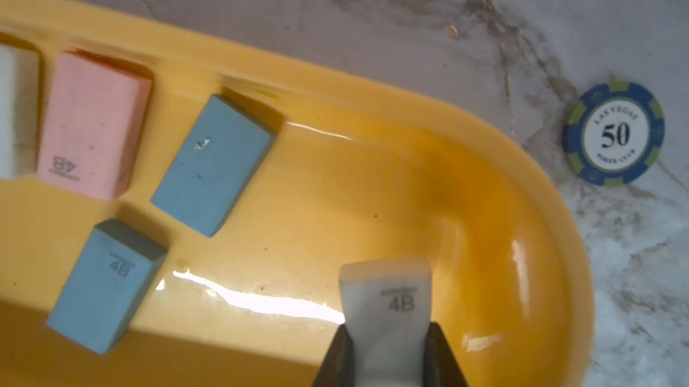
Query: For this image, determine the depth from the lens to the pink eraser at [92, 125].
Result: 0.107 meters
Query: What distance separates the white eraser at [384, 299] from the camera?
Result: 0.086 meters
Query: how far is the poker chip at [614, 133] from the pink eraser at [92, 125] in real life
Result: 0.192 meters
